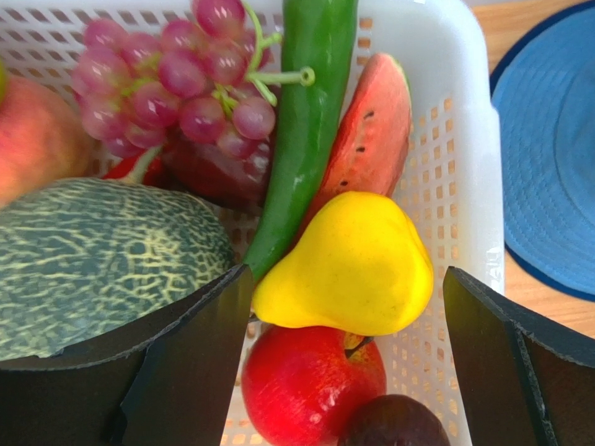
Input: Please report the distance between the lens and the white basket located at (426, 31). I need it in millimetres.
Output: 189 mm
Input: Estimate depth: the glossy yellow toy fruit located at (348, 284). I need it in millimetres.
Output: 154 mm
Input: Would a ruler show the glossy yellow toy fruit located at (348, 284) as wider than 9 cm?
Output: no
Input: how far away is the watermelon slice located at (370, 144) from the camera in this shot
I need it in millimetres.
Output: 197 mm
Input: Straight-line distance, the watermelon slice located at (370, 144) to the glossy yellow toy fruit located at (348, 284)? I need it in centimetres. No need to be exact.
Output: 8 cm
